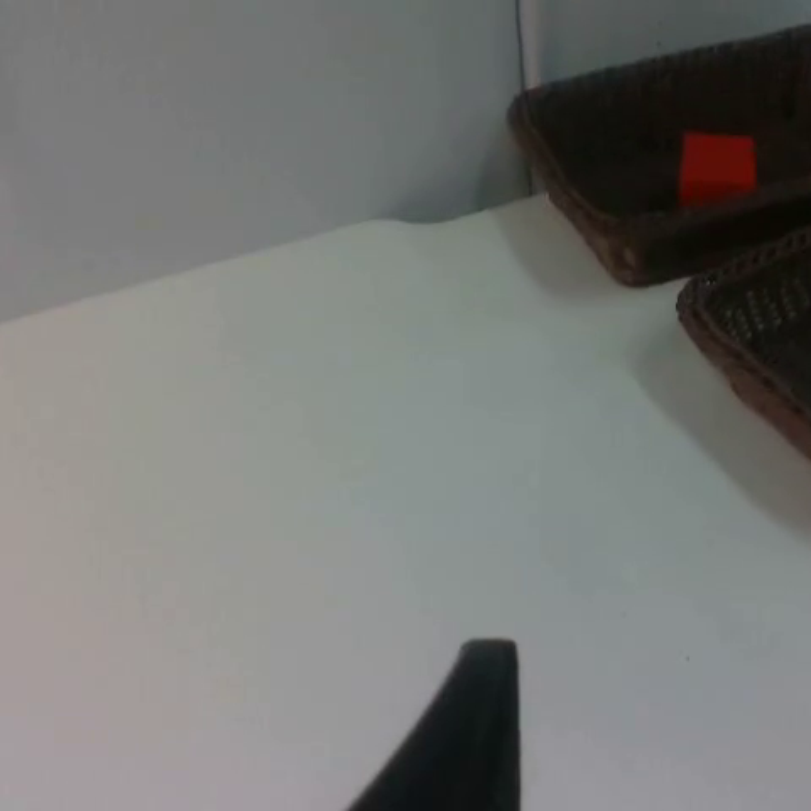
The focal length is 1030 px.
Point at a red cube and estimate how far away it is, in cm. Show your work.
Position in the image: (715, 166)
Opposite edges: (680, 169), (756, 169)
Apparent size = 756 - 680 = 76 px
True size ≈ 4.9 cm
Distance from the camera = focal length × true size / apparent size = 1030 × 4.9 / 76 = 66.4 cm
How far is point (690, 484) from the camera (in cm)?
57.9
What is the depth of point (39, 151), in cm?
63.8
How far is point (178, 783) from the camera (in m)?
0.467
